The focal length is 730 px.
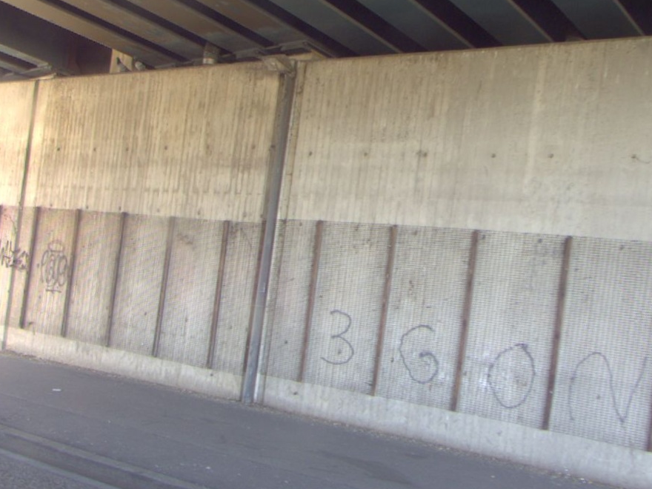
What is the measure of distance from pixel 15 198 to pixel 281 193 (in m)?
5.74

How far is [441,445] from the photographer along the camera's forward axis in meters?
8.18

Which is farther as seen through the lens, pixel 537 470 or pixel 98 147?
pixel 98 147

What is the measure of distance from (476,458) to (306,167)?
4232 mm

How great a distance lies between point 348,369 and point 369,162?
2.50 m

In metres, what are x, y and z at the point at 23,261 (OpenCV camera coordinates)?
(-5.22, 0.29, 12.77)

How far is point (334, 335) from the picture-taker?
9.20 metres

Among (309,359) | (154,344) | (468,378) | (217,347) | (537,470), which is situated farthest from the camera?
(154,344)

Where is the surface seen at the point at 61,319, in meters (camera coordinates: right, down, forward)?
(-4.31, 1.19, 11.97)

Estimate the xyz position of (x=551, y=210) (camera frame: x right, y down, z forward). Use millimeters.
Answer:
(2445, -344, 7963)

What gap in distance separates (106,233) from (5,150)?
3.12 meters

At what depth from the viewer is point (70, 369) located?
449 inches

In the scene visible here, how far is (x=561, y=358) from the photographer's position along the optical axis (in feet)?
25.0

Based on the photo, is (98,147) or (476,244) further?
(98,147)

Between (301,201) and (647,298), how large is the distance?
4429 mm

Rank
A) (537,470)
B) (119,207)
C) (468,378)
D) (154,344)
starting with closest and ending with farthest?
(537,470), (468,378), (154,344), (119,207)

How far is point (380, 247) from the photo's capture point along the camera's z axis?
9000 mm

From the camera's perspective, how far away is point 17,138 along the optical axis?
13.2m

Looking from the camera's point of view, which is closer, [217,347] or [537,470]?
[537,470]

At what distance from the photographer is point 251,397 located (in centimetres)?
960

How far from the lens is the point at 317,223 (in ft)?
31.4

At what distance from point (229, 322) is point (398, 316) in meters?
2.60

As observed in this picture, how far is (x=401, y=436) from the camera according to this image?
8460mm
